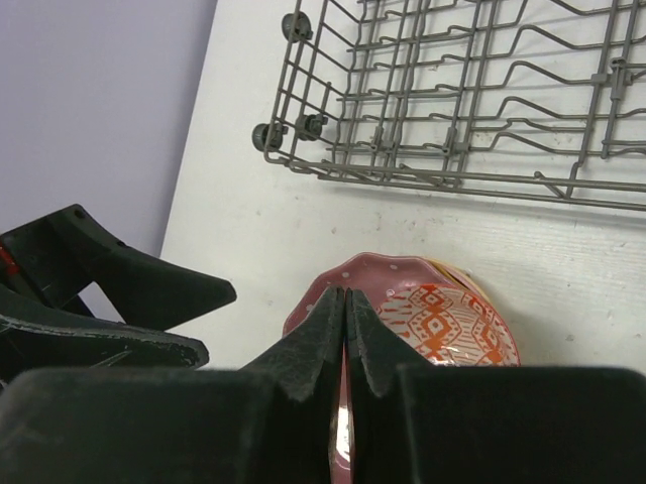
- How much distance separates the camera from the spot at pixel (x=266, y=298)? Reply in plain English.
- From where the picture was taken, the spot at pixel (x=266, y=298) is about 55 cm away.
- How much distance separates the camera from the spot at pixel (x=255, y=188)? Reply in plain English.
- From where the picture was taken, the spot at pixel (x=255, y=188) is about 60 cm away.
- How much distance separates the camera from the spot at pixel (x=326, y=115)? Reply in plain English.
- From where the picture was taken, the spot at pixel (x=326, y=115) is about 49 cm away.
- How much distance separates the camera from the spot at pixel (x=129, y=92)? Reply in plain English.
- From where the picture was taken, the spot at pixel (x=129, y=92) is about 68 cm away.
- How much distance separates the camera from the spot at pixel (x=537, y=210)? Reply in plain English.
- From where the picture was taken, the spot at pixel (x=537, y=210) is about 34 cm away.
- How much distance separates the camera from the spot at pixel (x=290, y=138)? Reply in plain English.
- From where the picture was taken, the spot at pixel (x=290, y=138) is about 57 cm away.
